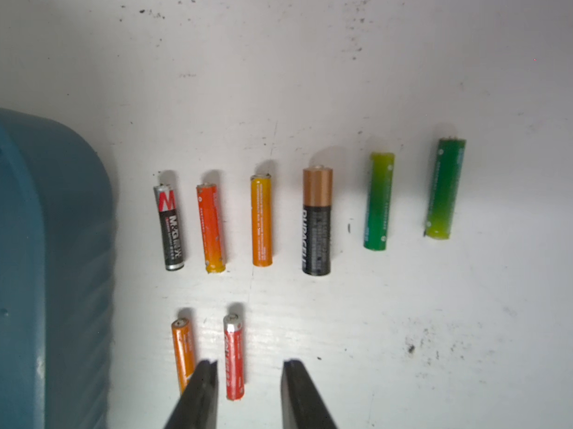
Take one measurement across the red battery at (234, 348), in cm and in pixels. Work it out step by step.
Physical span ≈ 4.6 cm
Edges: (233, 312), (236, 400)
Span in the image = √((236 − 233)² + (400 − 312)²) = 88 px
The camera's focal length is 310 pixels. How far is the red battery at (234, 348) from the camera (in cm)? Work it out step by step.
Distance from the camera = focal length × physical span / span in the image = 310 × 4.6 / 88 = 16.2 cm
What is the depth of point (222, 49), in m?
0.15
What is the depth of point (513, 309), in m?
0.15
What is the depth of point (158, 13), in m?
0.15
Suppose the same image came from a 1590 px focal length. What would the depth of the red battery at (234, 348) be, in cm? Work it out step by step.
Distance from the camera = focal length × physical span / span in the image = 1590 × 4.6 / 88 = 83.1 cm
